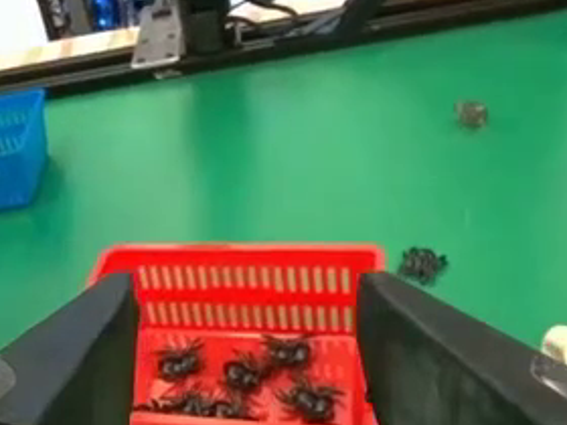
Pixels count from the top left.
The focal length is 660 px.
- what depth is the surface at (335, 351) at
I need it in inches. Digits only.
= 14.1
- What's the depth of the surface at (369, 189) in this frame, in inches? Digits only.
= 19.2
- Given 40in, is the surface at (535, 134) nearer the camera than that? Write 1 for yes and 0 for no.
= 1
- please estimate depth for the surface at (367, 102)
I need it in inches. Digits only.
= 23.4
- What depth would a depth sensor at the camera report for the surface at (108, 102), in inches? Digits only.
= 25.9
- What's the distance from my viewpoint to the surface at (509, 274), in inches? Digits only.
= 15.6
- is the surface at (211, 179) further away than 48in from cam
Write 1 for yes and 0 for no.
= 0
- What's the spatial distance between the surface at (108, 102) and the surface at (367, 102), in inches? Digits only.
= 10.3
